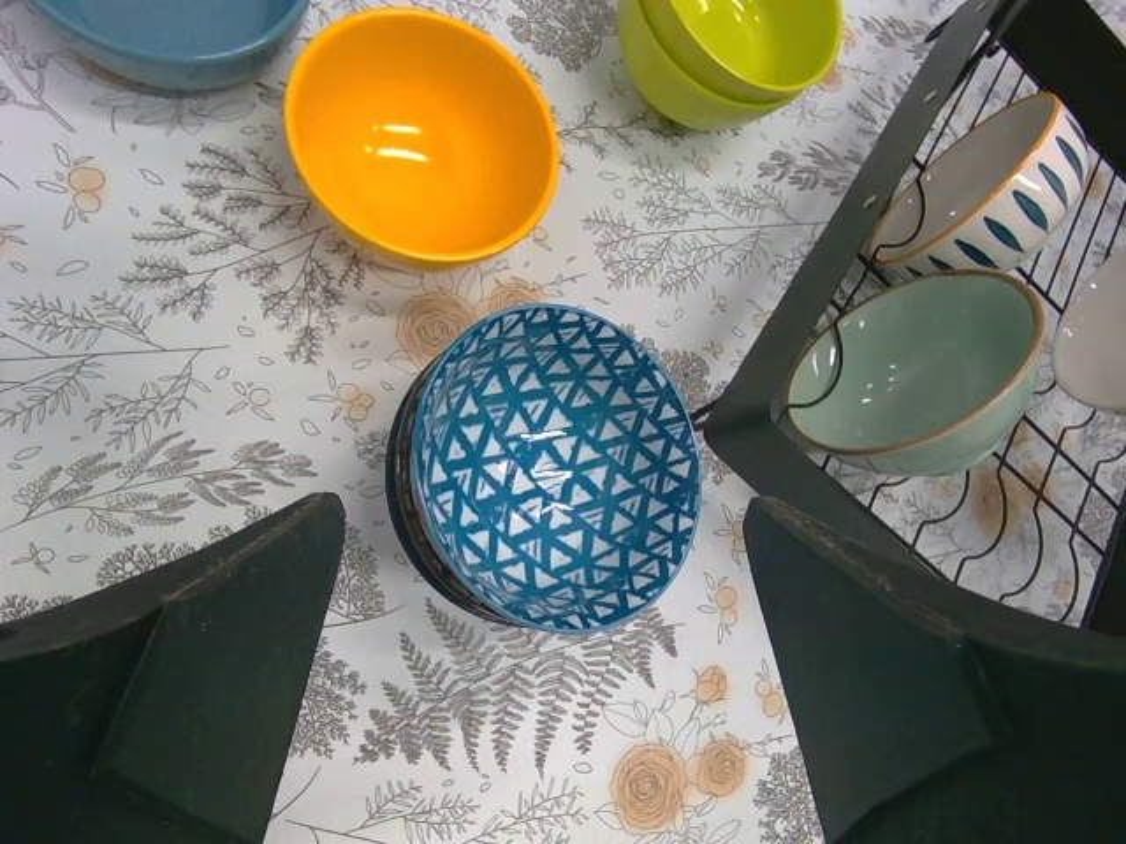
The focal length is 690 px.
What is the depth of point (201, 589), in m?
0.091
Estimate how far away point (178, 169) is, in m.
0.296
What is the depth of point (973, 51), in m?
0.397
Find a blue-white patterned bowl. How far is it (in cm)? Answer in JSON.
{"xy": [556, 458], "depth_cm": 29.3}
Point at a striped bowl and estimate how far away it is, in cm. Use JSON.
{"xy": [998, 192], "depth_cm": 32.4}
